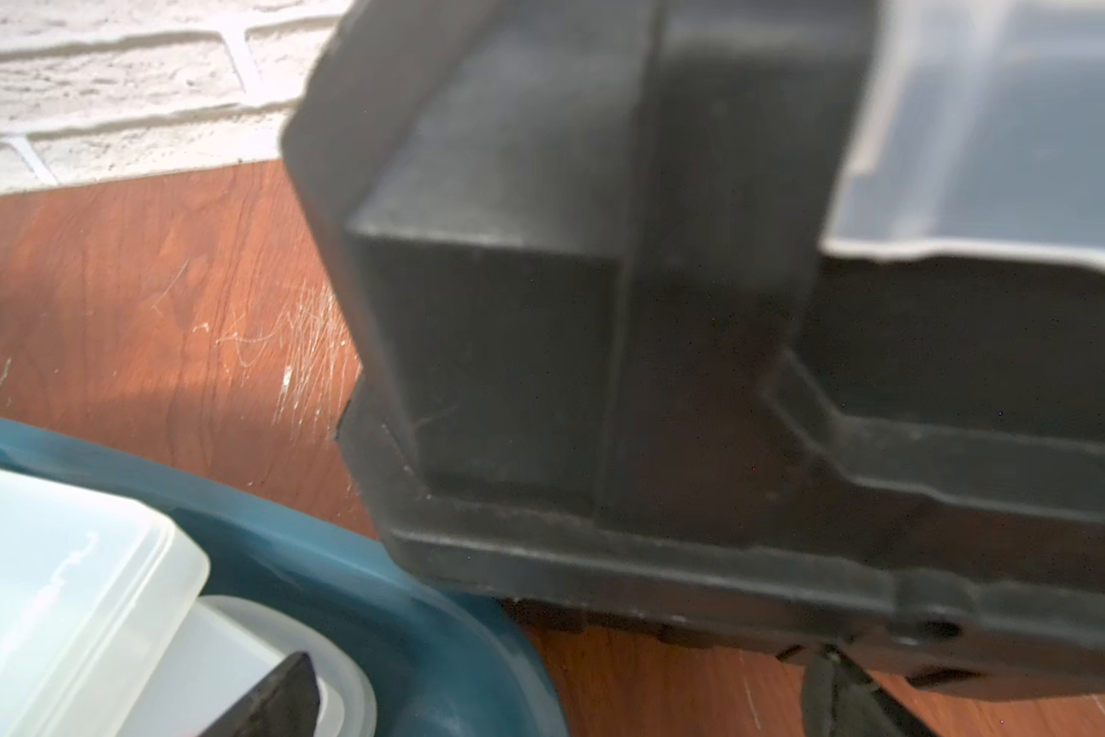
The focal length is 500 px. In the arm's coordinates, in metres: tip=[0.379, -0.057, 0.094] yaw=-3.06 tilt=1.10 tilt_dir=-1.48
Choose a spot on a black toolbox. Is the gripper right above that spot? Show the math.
Black toolbox: at (573, 267)
Where the gripper would land: (571, 729)
Offset right in the image ≈ 0.001 m
Offset up in the image ≈ 0.026 m
Image right, in the arm's axes = (cos(yaw), sin(yaw)) = (cos(-3.06), sin(-3.06)) = (-0.997, -0.082)
Image up, in the arm's axes = (-sin(yaw), cos(yaw)) = (0.082, -0.997)
Move = offset right * image right + offset up * image up = 0.001 * (-0.997, -0.082) + 0.026 * (0.082, -0.997) = (0.001, -0.026) m
Goal = tip + move = (0.379, -0.057) + (0.001, -0.026) = (0.380, -0.083) m
Length of the move = sqrt(0.001^2 + (-0.026)^2) = 0.026 m
Lined up (within 0.02 m)? 0.026 >= 0.02, so no
